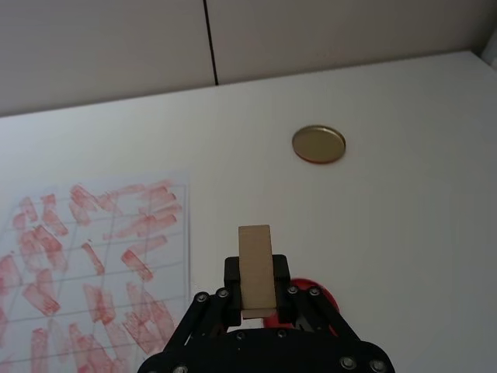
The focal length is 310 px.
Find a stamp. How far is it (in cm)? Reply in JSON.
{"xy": [255, 268], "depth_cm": 16.2}
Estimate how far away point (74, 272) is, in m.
0.290
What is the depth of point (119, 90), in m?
0.466
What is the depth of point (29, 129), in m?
0.422
